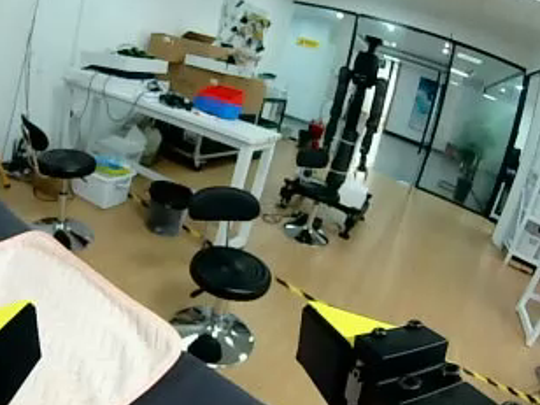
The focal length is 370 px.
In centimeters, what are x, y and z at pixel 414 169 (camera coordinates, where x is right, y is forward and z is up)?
(193.6, 461.6, 40.5)

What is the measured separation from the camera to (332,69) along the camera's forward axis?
480.9 centimetres

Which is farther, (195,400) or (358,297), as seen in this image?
(358,297)

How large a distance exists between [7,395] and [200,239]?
2096 millimetres

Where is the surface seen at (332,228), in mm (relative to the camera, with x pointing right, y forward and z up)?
(487, 2838, -202)

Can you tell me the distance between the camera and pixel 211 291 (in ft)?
3.99

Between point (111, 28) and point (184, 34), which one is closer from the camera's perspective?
point (111, 28)

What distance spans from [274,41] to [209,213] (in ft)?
13.09

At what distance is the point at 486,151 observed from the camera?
13.403 feet

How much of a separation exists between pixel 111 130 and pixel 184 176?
70.4 cm

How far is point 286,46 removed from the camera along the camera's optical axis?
4.99 m

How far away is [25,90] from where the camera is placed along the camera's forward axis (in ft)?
6.67

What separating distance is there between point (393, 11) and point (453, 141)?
1802 millimetres

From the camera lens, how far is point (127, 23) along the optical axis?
2598 mm

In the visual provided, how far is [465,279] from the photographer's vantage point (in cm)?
259.5

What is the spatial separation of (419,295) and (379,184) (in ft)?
7.61

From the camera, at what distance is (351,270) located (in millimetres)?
2309

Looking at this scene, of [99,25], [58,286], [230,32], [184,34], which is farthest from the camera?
[230,32]

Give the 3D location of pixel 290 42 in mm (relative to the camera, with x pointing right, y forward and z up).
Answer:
(375, 4941, 2240)

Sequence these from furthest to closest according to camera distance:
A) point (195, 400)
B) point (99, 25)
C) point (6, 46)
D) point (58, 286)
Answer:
point (99, 25) > point (6, 46) > point (58, 286) > point (195, 400)

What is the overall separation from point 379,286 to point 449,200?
2.88 meters

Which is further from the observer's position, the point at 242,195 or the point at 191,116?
the point at 191,116

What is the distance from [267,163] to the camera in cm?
200.8
